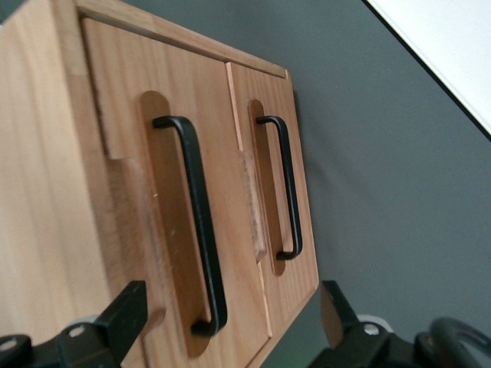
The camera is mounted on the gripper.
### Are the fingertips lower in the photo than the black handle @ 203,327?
no

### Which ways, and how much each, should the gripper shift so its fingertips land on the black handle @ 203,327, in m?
0.024 m to the left; 0.062 m down; 0.058 m forward

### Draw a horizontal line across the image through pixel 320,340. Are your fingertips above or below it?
above

